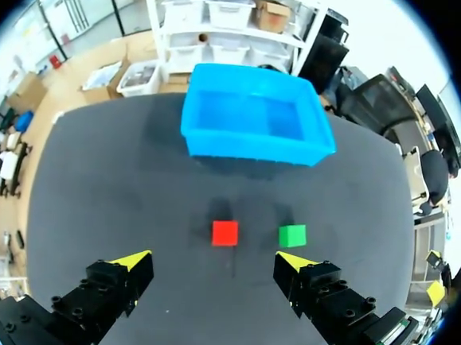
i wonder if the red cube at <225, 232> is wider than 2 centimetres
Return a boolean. True
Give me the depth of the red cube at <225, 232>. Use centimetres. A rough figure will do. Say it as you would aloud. Twenty-one centimetres
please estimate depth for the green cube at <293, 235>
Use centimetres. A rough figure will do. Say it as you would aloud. Twenty-one centimetres
